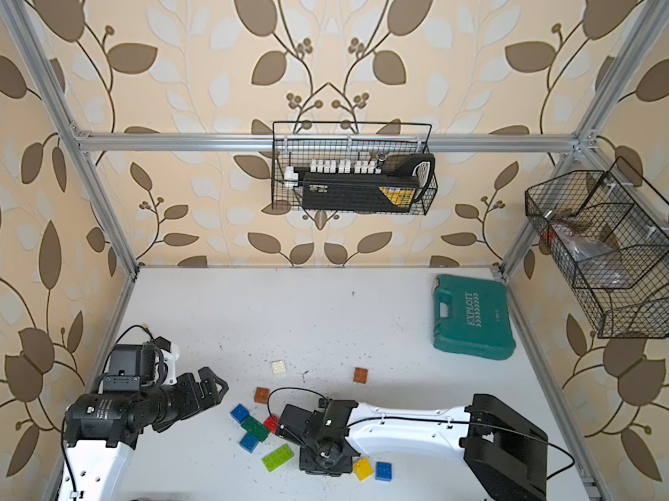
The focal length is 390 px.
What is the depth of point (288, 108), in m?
0.887
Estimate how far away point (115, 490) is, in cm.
46.2
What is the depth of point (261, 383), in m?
0.979
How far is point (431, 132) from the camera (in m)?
0.889
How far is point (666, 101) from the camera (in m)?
0.735
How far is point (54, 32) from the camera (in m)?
0.781
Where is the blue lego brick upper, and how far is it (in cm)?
(239, 412), 91.5 cm
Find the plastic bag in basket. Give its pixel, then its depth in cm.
(597, 259), 70.5 cm
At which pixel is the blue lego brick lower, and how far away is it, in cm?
(384, 471), 83.2 cm
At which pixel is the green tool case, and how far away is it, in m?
(473, 315), 1.040 m
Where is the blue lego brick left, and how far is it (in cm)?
(248, 442), 86.7 cm
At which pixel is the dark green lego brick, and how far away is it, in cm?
(256, 428), 89.7 cm
